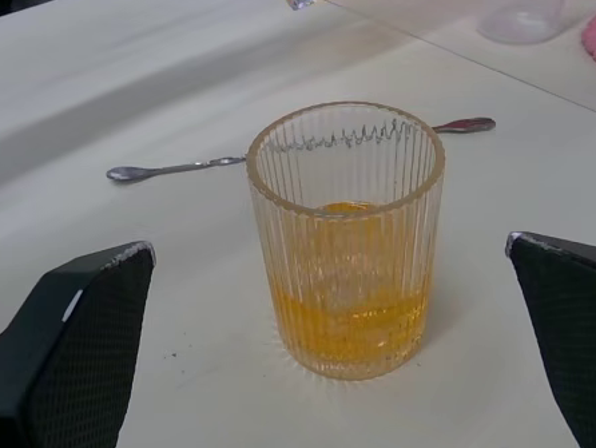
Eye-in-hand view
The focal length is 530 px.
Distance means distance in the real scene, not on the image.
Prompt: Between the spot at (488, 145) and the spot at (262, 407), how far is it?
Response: Estimated: 8.4 inches.

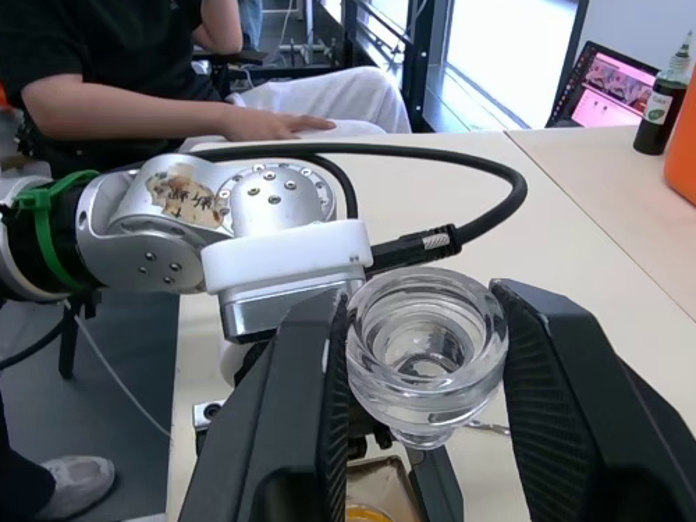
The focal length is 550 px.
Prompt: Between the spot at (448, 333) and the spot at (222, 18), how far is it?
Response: Estimated: 52.4 inches.

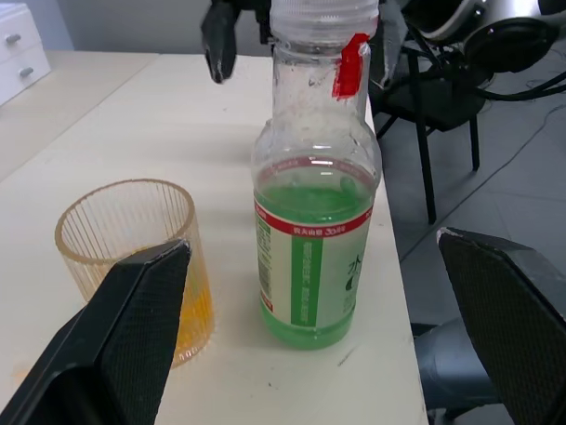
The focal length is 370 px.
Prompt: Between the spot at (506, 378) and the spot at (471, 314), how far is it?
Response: Estimated: 0.6 inches.

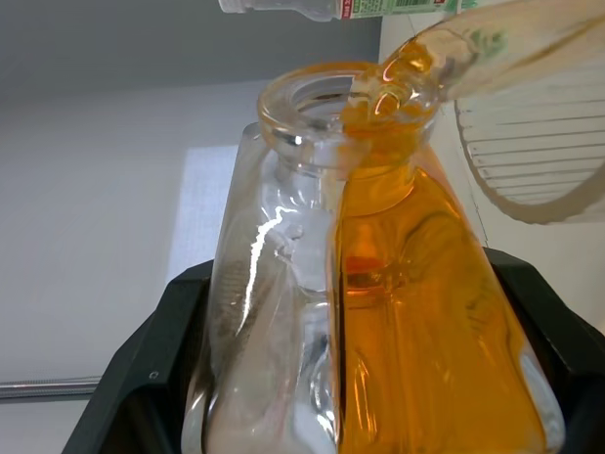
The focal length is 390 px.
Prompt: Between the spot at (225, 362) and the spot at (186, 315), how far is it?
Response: Estimated: 0.4 inches.

